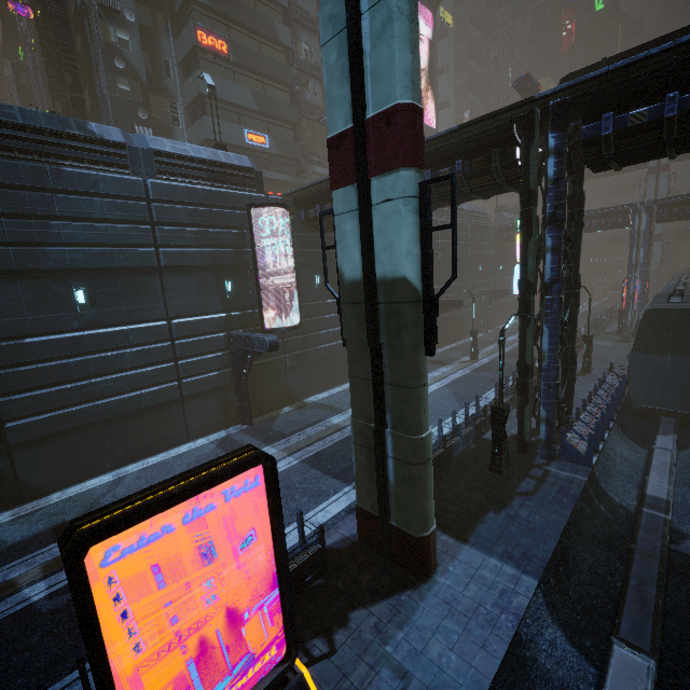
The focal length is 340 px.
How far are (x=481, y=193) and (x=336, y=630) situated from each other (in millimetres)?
15085

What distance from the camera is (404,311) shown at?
23.1ft

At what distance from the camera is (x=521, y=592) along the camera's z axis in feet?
25.3

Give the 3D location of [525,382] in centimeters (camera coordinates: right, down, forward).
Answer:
(669, 138, 1278)

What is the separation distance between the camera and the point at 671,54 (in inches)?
344

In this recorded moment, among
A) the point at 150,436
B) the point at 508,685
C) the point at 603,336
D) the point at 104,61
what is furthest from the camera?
the point at 603,336

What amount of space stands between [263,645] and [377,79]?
1134 cm

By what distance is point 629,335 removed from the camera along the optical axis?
32.3 meters

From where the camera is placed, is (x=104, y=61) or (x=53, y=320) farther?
(x=104, y=61)

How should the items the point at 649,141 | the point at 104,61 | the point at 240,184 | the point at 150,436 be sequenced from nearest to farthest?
1. the point at 649,141
2. the point at 150,436
3. the point at 240,184
4. the point at 104,61

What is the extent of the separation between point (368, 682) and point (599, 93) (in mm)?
15194

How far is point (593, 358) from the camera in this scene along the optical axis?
25.8 meters

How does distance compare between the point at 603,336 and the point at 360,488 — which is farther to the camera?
the point at 603,336

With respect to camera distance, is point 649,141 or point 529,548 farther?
point 649,141

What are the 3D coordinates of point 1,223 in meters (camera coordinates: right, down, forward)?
(-11.48, -4.06, 11.54)

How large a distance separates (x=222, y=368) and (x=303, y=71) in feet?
101

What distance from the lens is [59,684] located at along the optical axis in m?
6.58

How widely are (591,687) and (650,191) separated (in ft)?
204

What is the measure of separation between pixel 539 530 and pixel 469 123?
12.9m

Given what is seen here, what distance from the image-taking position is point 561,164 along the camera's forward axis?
10.8m

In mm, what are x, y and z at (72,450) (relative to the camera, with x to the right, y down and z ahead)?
(-10689, 4128, 13547)

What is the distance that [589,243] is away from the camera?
75125mm

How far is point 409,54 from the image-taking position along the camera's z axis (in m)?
6.20
